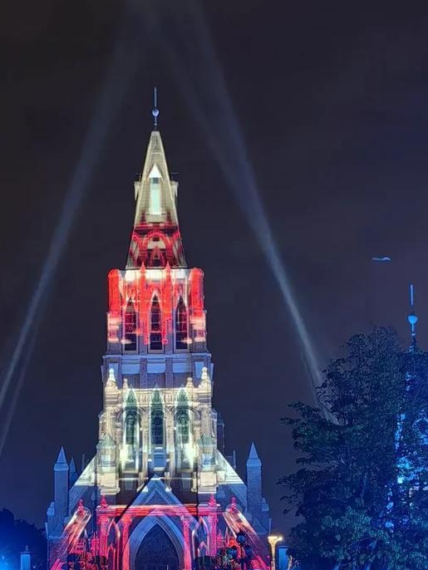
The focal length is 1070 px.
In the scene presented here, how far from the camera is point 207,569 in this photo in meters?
66.0

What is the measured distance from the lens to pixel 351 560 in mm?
32498

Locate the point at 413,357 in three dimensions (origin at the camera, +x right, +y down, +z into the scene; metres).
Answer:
(6.26, 2.34, 33.63)

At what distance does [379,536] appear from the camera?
1237 inches

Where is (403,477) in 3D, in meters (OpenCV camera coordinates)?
(5.85, 5.97, 32.60)

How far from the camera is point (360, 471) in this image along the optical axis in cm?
3241

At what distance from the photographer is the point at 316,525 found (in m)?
32.6

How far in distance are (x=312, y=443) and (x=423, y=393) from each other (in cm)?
380

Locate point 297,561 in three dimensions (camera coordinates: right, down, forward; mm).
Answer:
(2793, 9179, 34660)

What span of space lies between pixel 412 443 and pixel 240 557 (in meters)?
40.0

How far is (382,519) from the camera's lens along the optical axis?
32520mm

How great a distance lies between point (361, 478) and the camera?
3239 cm

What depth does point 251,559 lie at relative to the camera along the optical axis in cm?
7739

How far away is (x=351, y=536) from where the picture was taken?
31257 mm
